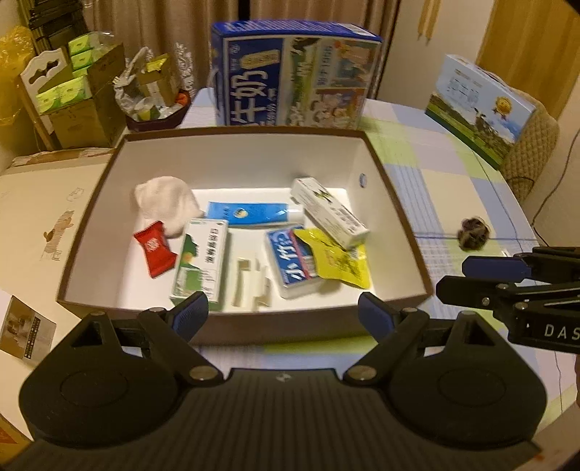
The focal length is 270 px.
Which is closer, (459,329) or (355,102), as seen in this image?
(459,329)

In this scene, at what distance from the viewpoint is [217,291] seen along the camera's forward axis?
0.942 ft

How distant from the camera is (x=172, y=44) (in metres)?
1.222

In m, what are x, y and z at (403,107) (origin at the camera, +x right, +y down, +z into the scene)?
(0.347, -0.354, 0.672)

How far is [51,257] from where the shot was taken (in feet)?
1.969

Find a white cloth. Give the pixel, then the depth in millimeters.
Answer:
(165, 203), 342 millimeters

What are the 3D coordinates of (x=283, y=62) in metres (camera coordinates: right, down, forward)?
(0.000, -0.255, 0.357)

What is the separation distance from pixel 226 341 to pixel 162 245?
0.487ft

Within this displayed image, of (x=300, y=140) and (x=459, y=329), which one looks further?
(x=300, y=140)

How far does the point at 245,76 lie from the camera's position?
357mm

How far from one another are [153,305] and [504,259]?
0.363 meters

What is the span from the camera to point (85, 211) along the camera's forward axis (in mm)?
232

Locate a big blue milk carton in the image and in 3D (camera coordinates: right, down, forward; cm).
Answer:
(294,76), at (1.6, -24.5, 38.5)

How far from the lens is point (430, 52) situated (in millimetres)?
785

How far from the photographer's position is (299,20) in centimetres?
36.9

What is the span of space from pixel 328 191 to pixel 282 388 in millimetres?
359

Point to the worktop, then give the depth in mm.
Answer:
[446, 188], 474 mm

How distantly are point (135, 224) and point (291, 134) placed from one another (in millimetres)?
261

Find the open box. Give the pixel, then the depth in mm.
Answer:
(239, 319), 196 mm

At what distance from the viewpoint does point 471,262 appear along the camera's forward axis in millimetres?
170

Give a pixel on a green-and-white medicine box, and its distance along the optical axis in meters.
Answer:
(201, 264), 0.305 meters

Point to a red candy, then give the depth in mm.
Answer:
(155, 248), 317 mm

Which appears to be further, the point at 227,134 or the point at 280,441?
the point at 227,134
